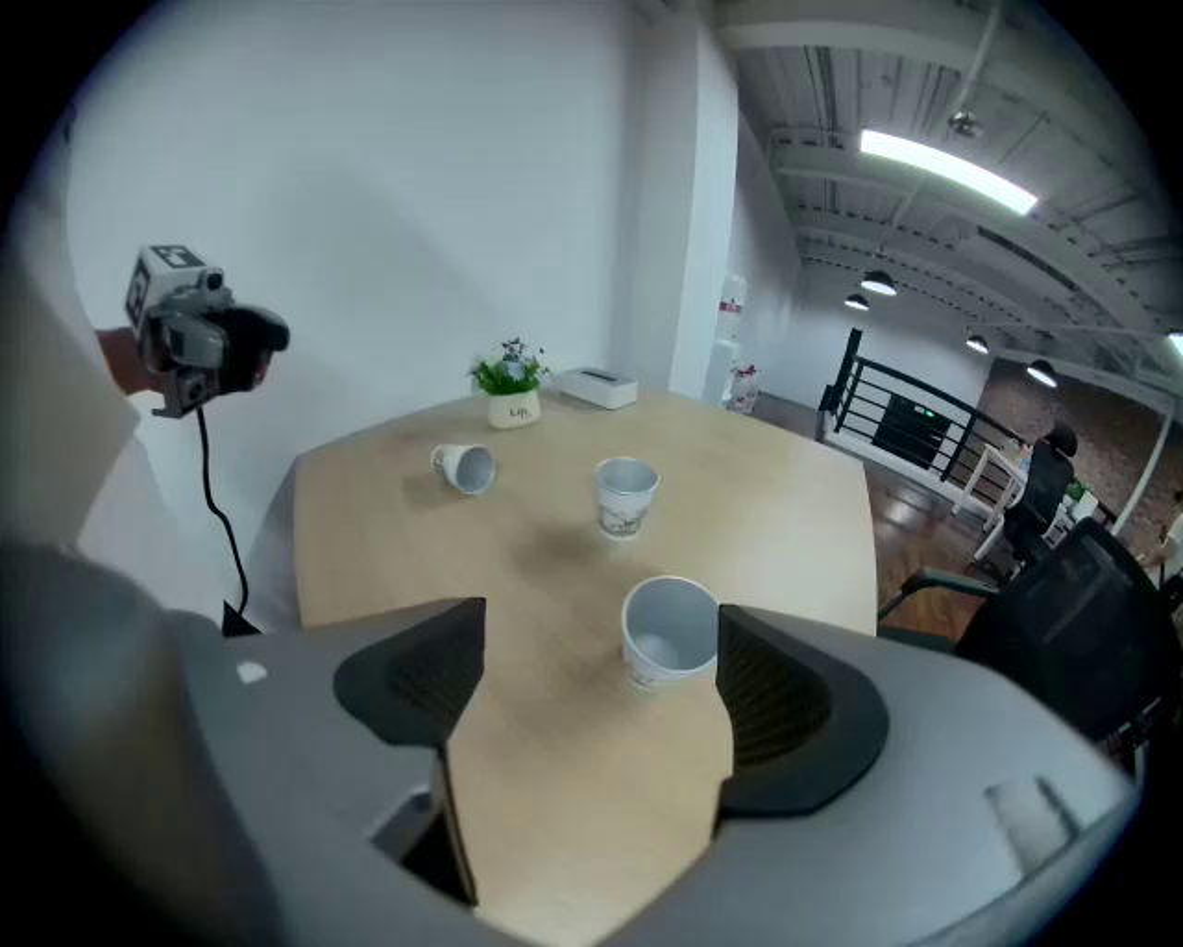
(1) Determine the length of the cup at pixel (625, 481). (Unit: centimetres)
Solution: About 9.9 cm
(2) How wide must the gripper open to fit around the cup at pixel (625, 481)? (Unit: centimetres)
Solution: About 5.8 cm
